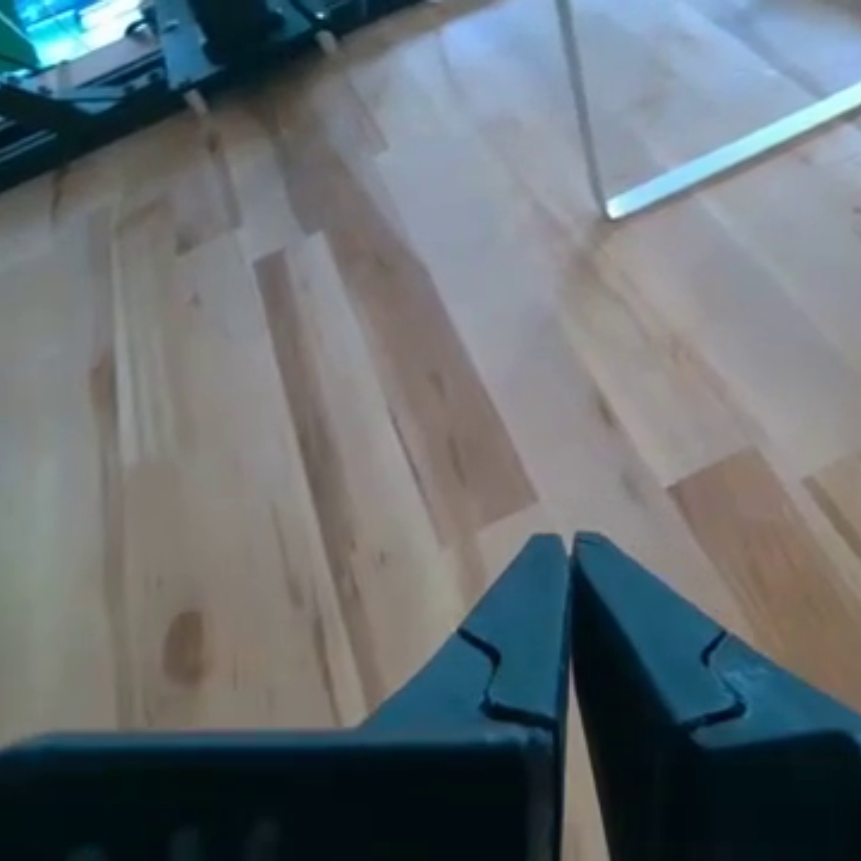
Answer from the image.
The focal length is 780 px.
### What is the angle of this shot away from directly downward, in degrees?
41

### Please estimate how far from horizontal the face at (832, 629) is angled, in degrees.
0

